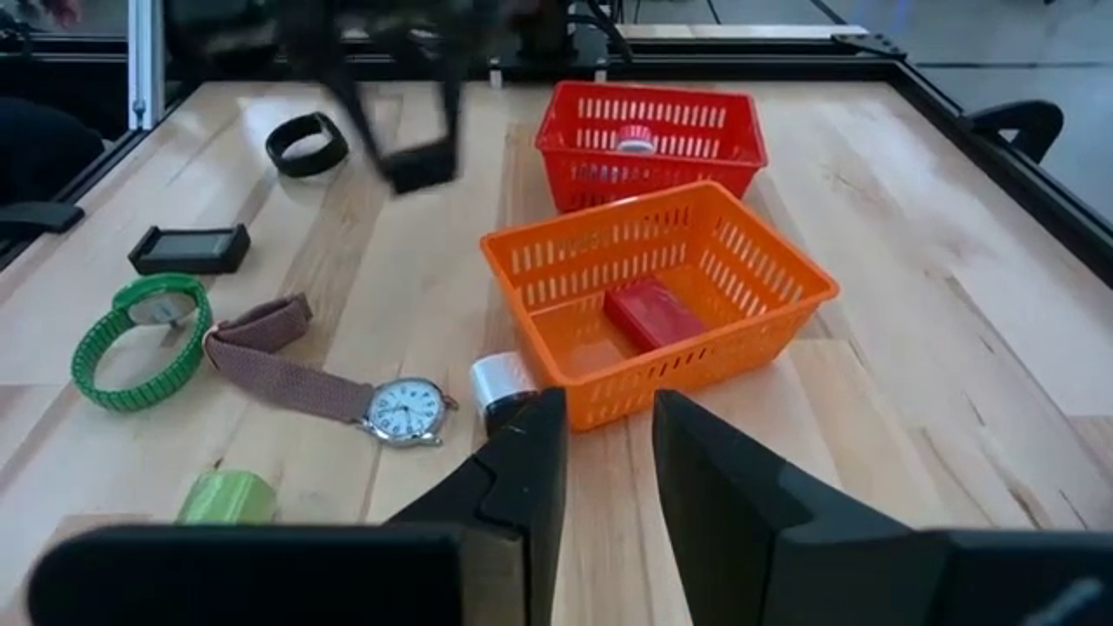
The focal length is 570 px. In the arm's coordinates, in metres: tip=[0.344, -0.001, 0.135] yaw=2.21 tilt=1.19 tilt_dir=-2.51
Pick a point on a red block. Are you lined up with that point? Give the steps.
Red block: at (651, 313)
Where the gripper would land if lowered straight down: below the image
Error right in the image ≈ 0.044 m
Error up in the image ≈ 0.170 m
Image right, in the arm's axes = (cos(yaw), sin(yaw)) = (cos(2.21), sin(2.21)) = (-0.597, 0.803)
Image up, in the arm's axes = (-sin(yaw), cos(yaw)) = (-0.803, -0.597)
Move = error right × image right + error up × image up = 0.044 × (-0.597, 0.803) + 0.170 × (-0.803, -0.597) = (-0.163, -0.066) m
New position = tip + move = (0.344, -0.001) + (-0.163, -0.066) = (0.181, -0.067) m
Distance to move = √((-0.163)² + (-0.066)²) = 0.176 m
Lined up (within 0.02 m)? 0.176 ≥ 0.02, so no
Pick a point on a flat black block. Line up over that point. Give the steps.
Flat black block: at (192, 249)
Where the gripper would land if lowered straight down: below the image
Error right in the image ≈ -0.248 m
Error up in the image ≈ 0.232 m
Image right, in the arm's axes = (cos(yaw), sin(yaw)) = (cos(2.21), sin(2.21)) = (-0.597, 0.803)
Image up, in the arm's axes = (-sin(yaw), cos(yaw)) = (-0.803, -0.597)
Move = error right × image right + error up × image up = -0.248 × (-0.597, 0.803) + 0.232 × (-0.803, -0.597) = (-0.038, -0.338) m
New position = tip + move = (0.344, -0.001) + (-0.038, -0.338) = (0.306, -0.339) m
Distance to move = √((-0.038)² + (-0.338)²) = 0.340 m
Already lined up (within 0.02 m)? 0.340 ≥ 0.02, so no
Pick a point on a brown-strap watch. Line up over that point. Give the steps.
Brown-strap watch: at (333, 386)
Where the gripper would land if lowered straight down: below the image
Error right in the image ≈ -0.127 m
Error up in the image ≈ 0.126 m
Image right, in the arm's axes = (cos(yaw), sin(yaw)) = (cos(2.21), sin(2.21)) = (-0.597, 0.803)
Image up, in the arm's axes = (-sin(yaw), cos(yaw)) = (-0.803, -0.597)
Move = error right × image right + error up × image up = -0.127 × (-0.597, 0.803) + 0.126 × (-0.803, -0.597) = (-0.025, -0.177) m
New position = tip + move = (0.344, -0.001) + (-0.025, -0.177) = (0.319, -0.178) m
Distance to move = √((-0.025)² + (-0.177)²) = 0.179 m
Already lined up (within 0.02 m)? 0.179 ≥ 0.02, so no
